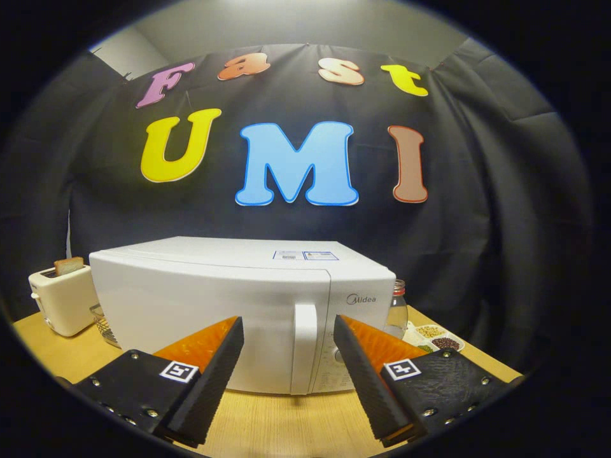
The camera's distance to the spot at pixel <452, 203> comes out to 61 cm.
The spot at pixel <407, 274> sits 62 cm from the camera.
Out of the spot at pixel <188, 265> and the spot at pixel <326, 99>, the one further from the camera is the spot at pixel <326, 99>.
